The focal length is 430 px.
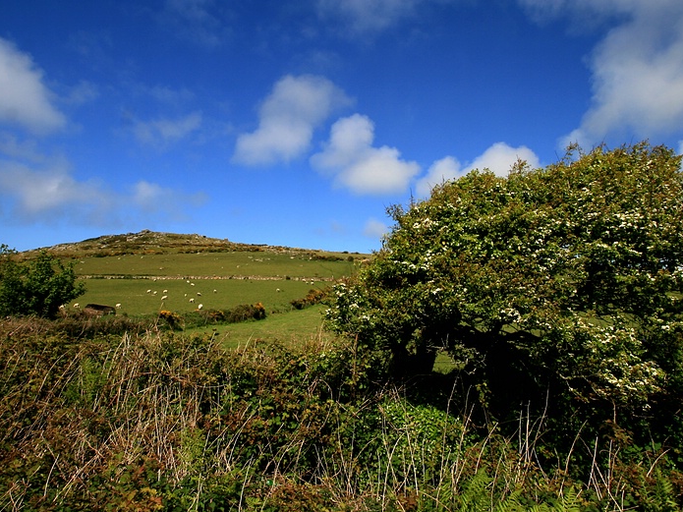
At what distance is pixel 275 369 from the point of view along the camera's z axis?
34.5 feet

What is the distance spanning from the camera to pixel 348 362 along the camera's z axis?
35.5ft

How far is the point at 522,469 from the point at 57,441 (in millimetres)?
8498

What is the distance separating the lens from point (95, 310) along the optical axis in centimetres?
2029

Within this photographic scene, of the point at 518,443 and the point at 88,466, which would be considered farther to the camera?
the point at 518,443

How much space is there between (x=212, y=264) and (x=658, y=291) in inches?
1524

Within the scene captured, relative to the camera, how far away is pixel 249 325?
68.9ft

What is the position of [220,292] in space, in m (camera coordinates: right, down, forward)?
(-7.77, 2.33, 26.78)

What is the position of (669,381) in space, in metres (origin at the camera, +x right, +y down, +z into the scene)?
(6.97, 2.69, 9.45)

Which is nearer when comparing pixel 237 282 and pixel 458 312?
pixel 458 312

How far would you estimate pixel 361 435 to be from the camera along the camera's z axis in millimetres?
10127

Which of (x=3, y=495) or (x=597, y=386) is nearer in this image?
(x=3, y=495)

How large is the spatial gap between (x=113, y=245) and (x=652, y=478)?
77658 mm

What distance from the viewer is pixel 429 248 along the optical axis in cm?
1072

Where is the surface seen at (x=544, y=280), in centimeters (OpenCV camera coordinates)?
(437, 53, 944)

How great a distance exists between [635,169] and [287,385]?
407 inches

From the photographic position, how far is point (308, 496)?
243 inches

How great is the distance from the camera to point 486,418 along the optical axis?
381 inches

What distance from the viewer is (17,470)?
6307mm

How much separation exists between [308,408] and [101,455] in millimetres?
4310

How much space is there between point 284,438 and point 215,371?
2333 mm

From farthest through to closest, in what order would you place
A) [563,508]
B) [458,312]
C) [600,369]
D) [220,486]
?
[458,312] > [600,369] > [220,486] > [563,508]

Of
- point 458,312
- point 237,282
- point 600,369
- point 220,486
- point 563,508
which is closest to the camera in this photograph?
point 563,508
